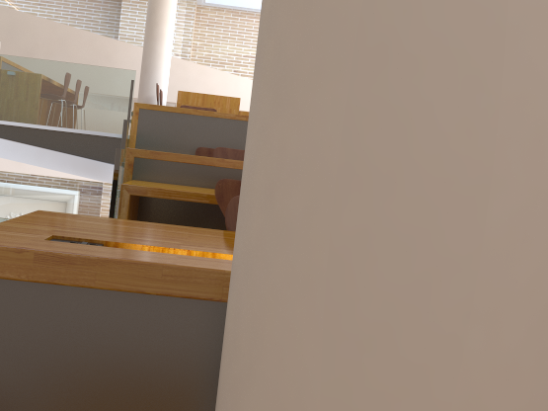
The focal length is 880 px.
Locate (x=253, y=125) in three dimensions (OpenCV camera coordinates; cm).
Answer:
(-2, -10, 105)

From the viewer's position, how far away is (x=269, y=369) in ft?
3.20

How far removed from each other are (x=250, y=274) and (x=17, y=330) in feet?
1.62

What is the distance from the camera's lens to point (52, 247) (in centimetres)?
137

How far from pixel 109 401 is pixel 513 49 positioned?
81cm

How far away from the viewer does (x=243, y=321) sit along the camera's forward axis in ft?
3.35

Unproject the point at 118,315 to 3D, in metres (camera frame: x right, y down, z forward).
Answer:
(-0.24, 0.17, 1.34)

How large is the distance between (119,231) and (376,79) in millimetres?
963

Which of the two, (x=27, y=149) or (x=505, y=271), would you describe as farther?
(x=27, y=149)

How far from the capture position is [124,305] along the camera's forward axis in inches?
52.7

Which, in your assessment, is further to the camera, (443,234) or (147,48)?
(147,48)

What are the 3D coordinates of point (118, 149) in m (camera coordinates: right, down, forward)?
(-0.70, -0.25, 3.95)

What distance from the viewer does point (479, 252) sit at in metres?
0.91

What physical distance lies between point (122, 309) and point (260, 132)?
1.49 ft

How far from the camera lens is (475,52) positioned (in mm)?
892

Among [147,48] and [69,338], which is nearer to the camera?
[69,338]

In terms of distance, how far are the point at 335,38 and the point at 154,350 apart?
628mm

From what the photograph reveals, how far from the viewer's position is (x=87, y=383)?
4.40ft

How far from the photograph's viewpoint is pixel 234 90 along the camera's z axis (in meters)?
14.8

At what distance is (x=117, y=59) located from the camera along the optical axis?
48.1 ft

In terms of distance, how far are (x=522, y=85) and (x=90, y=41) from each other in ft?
47.1

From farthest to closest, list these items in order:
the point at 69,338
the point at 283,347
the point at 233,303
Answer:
the point at 69,338
the point at 233,303
the point at 283,347

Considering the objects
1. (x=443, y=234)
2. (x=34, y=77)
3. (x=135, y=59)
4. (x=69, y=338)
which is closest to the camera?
(x=443, y=234)
